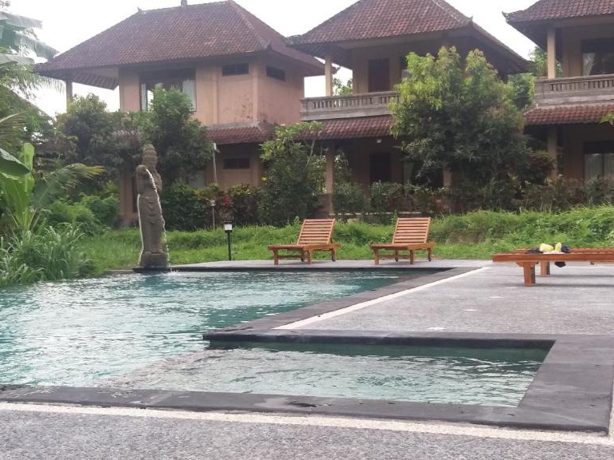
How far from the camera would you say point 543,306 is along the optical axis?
874 cm

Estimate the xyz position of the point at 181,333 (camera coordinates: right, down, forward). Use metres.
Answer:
(-1.22, 1.01, 8.24)

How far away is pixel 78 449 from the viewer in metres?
3.65

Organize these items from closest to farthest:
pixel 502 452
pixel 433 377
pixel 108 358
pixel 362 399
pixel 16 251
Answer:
1. pixel 502 452
2. pixel 362 399
3. pixel 433 377
4. pixel 108 358
5. pixel 16 251

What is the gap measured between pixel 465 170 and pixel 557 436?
21.1 metres

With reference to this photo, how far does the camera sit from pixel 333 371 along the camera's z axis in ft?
19.2

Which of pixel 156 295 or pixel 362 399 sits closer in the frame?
pixel 362 399

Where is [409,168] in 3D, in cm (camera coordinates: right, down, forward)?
(359, -217, 2983)

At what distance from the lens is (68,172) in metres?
17.2

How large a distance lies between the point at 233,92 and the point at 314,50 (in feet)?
12.4

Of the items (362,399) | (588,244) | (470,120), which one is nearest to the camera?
(362,399)

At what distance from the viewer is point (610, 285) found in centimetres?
1116

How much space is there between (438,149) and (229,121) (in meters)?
10.4

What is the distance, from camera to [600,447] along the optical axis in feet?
11.4

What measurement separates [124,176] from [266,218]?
27.5 feet

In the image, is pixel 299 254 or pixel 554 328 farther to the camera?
pixel 299 254

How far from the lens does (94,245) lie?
23.6 m

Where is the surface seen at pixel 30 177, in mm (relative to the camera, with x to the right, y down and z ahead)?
(-5316, -1008, 16218)

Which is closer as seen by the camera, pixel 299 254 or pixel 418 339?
pixel 418 339

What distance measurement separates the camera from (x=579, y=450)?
3452mm

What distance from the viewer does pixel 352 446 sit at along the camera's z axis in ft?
11.8

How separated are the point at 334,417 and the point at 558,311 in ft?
15.6

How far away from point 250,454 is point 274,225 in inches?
900
